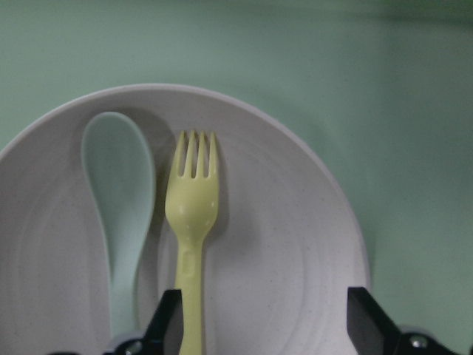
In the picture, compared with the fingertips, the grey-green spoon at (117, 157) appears higher.
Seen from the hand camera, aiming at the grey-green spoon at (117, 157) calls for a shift up.
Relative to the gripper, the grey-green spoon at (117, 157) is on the left.
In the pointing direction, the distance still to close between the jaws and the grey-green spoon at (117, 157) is 23 mm.
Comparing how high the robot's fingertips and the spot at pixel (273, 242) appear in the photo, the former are lower.
